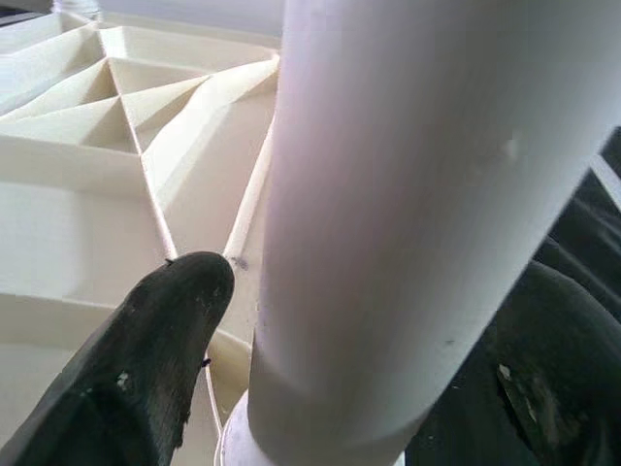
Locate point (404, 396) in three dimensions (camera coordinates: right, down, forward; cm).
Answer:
(1.6, 2.8, 6.6)

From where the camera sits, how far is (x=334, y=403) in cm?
6.6

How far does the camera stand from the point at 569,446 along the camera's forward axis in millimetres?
61

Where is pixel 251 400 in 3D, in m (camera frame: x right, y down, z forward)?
(-0.012, 0.037, 0.084)

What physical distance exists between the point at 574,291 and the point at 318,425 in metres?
0.05

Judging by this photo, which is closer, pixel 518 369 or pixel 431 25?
pixel 431 25

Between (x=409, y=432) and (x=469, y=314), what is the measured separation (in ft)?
0.09

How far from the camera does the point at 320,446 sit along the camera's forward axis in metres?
0.07

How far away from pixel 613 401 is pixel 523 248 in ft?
0.09

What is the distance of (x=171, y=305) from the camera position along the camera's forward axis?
0.229ft

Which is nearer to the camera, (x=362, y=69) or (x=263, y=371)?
(x=362, y=69)

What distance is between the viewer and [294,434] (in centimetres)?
7.3

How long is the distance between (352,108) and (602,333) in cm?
5.4

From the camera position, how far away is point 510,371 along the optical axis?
0.221 ft

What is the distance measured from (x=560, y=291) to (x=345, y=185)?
47 millimetres

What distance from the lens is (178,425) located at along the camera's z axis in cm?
6.6

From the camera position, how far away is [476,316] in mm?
63

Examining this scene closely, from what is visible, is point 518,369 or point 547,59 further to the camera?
point 518,369

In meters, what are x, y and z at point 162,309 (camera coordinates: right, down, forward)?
(-0.026, 0.014, 0.068)

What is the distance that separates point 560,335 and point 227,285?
0.219 ft

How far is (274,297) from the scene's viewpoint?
0.07 m
